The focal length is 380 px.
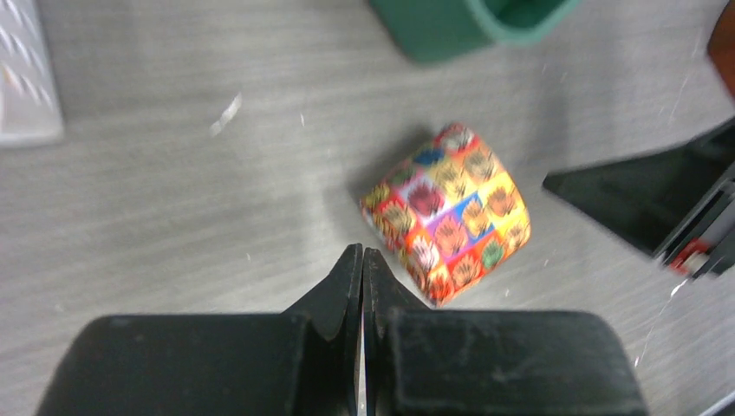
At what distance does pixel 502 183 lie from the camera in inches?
8.04

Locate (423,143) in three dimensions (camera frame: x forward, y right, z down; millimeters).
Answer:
(253, 38, -44)

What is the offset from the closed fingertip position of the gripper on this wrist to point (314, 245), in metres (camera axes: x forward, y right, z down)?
(0.080, -0.029, 0.004)

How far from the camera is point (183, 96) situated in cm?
19.6

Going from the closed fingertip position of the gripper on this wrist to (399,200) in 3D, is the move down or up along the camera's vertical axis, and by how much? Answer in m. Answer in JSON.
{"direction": "up", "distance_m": 0.023}

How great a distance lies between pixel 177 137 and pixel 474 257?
17.0cm

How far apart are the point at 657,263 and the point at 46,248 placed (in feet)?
1.554

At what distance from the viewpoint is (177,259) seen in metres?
0.201

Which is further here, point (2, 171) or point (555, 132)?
point (555, 132)

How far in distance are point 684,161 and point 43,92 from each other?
0.317 meters

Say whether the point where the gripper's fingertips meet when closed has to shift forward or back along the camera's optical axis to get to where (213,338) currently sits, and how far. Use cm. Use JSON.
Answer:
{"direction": "back", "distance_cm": 11.7}

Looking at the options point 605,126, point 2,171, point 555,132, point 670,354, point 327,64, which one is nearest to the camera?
point 2,171

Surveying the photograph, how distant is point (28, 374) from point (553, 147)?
35.8 cm

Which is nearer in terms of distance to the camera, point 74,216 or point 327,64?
point 74,216

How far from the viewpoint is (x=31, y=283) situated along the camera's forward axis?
0.584ft

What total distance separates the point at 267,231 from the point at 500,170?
13.6 cm

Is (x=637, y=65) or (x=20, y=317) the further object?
(x=637, y=65)

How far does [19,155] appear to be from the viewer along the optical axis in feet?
0.567

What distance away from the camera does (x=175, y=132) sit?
0.644 feet

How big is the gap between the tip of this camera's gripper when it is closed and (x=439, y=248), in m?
0.059

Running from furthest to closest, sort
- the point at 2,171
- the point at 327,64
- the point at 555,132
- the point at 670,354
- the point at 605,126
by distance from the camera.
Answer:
the point at 670,354 > the point at 605,126 > the point at 555,132 > the point at 327,64 > the point at 2,171

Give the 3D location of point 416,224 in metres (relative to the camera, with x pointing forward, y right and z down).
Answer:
(0.192, 0.025, 0.008)

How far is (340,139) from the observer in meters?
0.231

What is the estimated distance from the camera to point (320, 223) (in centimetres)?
23.0

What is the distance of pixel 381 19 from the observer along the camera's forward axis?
0.769ft

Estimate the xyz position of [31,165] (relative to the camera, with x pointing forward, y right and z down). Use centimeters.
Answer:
(17.5, -15.8, -2.0)

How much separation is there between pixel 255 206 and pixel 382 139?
9.0cm
